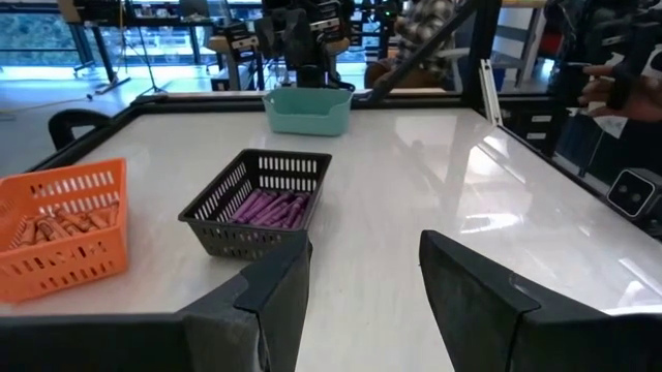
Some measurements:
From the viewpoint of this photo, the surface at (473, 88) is 30.2 inches away.
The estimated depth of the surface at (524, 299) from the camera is 2.5 inches.
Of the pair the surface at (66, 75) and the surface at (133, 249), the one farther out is the surface at (66, 75).
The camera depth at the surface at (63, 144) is 23.7 inches.
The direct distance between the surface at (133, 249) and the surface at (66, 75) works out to 170.6 inches.
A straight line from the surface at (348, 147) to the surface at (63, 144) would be 20.3 inches long.
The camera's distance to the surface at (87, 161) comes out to 21.0 inches.
